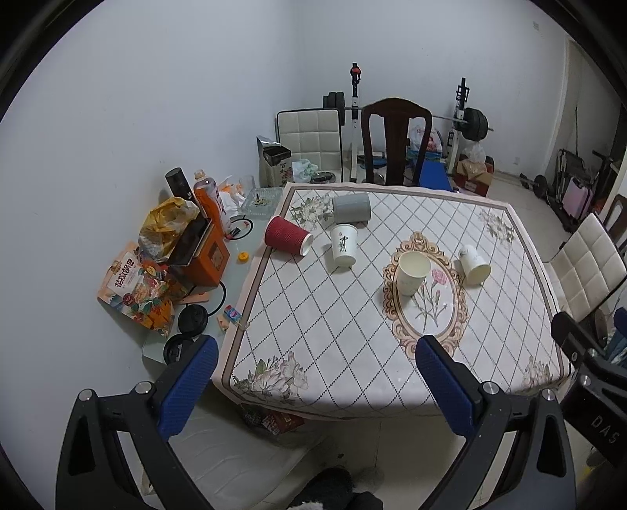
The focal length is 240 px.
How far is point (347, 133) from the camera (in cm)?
216.4
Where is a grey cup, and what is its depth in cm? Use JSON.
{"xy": [349, 208], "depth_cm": 65.1}
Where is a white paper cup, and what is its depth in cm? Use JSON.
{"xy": [343, 234], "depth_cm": 58.8}
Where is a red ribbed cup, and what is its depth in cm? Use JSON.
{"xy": [284, 236], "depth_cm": 60.3}
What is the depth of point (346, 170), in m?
2.27
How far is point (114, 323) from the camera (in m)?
0.42
